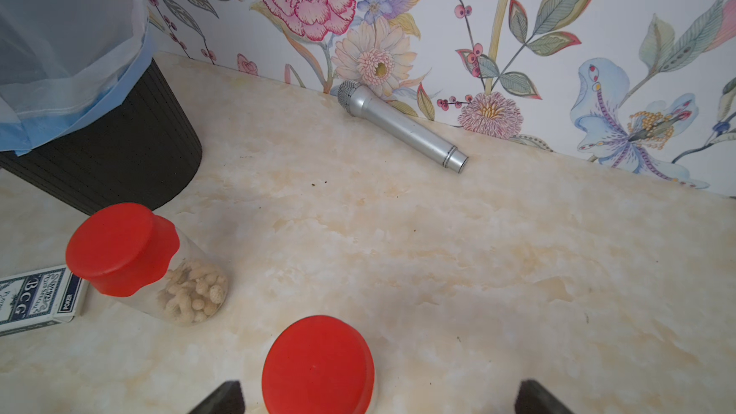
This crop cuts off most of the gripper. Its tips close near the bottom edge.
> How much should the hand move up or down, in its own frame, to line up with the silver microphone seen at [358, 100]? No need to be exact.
7 cm up
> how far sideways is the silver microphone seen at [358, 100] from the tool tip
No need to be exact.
4 cm to the left
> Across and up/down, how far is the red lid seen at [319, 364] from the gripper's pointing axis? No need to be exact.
4 cm to the left, then 5 cm down
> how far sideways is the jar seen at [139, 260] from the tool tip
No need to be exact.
19 cm to the left
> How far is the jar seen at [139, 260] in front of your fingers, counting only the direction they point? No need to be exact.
13 cm
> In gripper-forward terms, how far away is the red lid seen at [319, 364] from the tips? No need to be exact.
6 cm
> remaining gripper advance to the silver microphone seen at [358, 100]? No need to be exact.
42 cm
